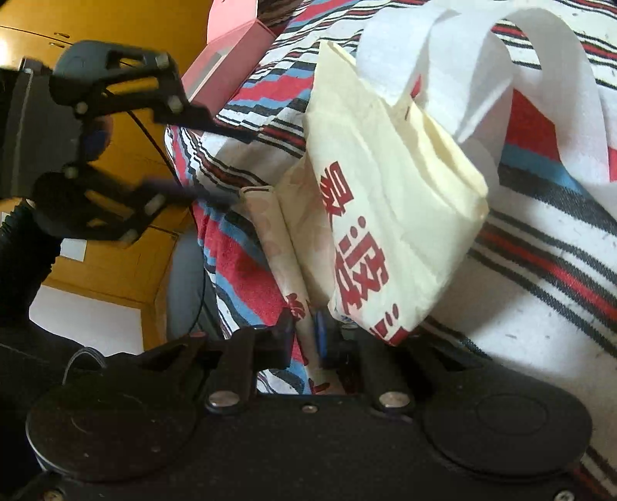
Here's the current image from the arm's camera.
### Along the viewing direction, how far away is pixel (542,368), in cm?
Around 6.9 cm.

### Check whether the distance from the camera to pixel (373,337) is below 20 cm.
Yes.

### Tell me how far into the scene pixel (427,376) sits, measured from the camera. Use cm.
Around 6.1 cm.

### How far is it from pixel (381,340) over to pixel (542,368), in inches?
Around 2.5 in.

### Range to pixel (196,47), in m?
Around 1.349 m.

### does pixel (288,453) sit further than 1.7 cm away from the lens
Yes.

